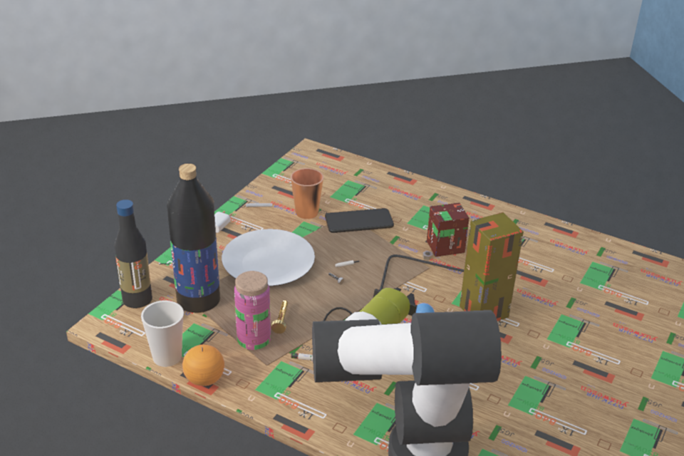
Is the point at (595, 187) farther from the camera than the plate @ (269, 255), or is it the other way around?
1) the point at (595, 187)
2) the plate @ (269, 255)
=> 1
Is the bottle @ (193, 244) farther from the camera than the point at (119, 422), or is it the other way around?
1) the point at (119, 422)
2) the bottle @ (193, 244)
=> 1
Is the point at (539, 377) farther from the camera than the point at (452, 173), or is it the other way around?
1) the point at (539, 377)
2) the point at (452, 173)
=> 2
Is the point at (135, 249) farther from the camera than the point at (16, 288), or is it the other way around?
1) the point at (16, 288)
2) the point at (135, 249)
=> 1
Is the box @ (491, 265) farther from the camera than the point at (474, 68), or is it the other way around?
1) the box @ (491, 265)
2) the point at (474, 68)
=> 2
